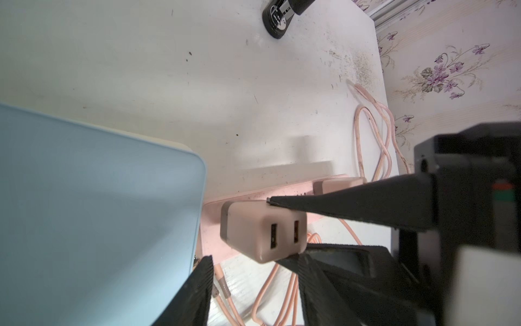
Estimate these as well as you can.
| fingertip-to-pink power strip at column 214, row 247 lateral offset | 32 mm left |
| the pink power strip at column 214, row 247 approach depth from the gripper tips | 33 mm |
